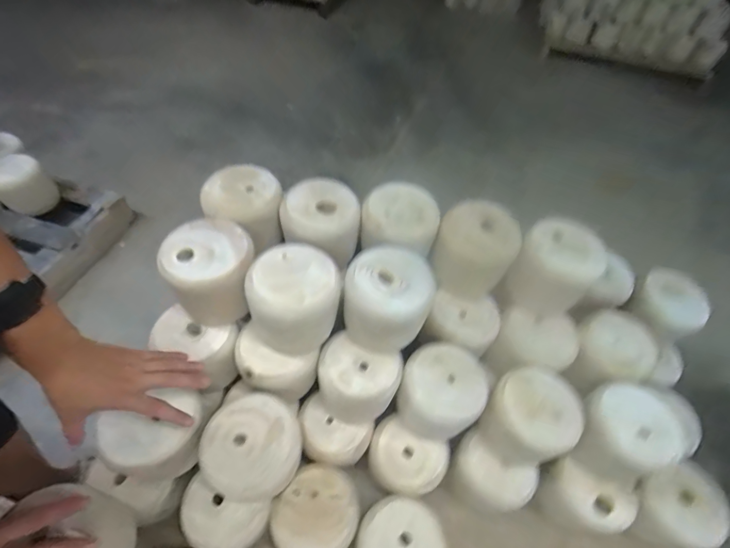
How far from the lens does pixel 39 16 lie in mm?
1680

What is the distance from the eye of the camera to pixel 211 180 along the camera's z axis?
63.1 centimetres

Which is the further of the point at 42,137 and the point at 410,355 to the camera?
the point at 42,137

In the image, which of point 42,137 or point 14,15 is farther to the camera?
point 14,15

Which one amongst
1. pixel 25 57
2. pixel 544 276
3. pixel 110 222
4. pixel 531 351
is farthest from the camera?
pixel 25 57

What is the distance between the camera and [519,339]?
700 millimetres

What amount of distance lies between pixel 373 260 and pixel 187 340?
327 millimetres

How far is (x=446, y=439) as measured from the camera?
0.643 metres

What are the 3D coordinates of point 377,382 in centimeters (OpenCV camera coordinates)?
(1.9, 16.5, 57.0)

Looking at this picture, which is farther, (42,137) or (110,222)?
(42,137)

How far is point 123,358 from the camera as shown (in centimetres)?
47.8

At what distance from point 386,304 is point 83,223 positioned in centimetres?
102.2

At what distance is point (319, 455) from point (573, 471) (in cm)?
43.5

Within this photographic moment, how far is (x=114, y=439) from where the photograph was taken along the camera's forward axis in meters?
0.501

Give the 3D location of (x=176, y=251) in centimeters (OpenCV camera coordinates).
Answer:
(-27.5, -3.3, 54.6)

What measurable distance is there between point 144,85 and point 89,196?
3.126 ft

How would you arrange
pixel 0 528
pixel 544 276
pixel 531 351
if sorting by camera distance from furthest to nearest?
pixel 531 351 → pixel 544 276 → pixel 0 528

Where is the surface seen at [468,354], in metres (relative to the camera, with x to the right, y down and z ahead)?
(0.174, 0.135, 0.626)

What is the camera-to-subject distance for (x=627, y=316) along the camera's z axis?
27.19 inches

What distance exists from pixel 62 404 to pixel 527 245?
0.664 metres

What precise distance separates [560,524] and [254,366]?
1.996ft

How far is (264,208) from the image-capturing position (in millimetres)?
623

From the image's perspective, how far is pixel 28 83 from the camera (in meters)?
1.559
